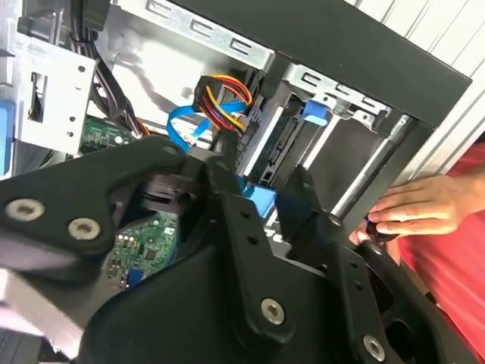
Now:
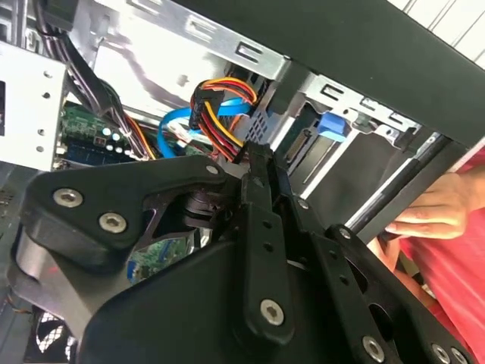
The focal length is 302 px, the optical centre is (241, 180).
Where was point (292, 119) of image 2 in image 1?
[281, 108]
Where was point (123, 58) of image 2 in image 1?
[133, 74]
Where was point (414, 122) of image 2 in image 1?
[384, 105]
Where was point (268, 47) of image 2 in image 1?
[256, 42]
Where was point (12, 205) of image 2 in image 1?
hidden
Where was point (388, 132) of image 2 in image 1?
[364, 117]
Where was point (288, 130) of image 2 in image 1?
[278, 119]
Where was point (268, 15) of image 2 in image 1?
[254, 16]
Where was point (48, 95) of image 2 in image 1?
[79, 88]
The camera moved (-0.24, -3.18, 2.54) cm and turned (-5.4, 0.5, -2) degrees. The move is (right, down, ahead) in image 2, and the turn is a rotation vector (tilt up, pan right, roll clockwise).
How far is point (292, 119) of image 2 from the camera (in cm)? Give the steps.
In image 1: (281, 108)
Lens distortion: small
With the camera's turn undone = (281, 108) rotated by (5.4, -0.5, 2) degrees = (282, 79)
Disparity in y = 79 - 119 = -40 px
Pixels from centre = 79 - 180 = -101 px
Depth = (focal length · move down - pixels from centre · move ahead) / disparity = (302 · (-3.18) - (-101) · 2.54) / (-40) = (-960.36 - (-256.54)) / (-40) = -703.82 / (-40) = 17.6 cm
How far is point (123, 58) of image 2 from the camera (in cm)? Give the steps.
In image 1: (133, 74)
Lens distortion: small
With the camera's turn undone = (133, 74) rotated by (5.4, -0.5, 2) degrees = (130, 36)
Disparity in y = 36 - 58 = -22 px
Pixels from centre = 36 - 180 = -144 px
Depth = (focal length · move down - pixels from centre · move ahead) / disparity = (302 · (-3.18) - (-144) · 2.54) / (-22) = (-960.36 - (-365.76)) / (-22) = -594.6 / (-22) = 27.0 cm
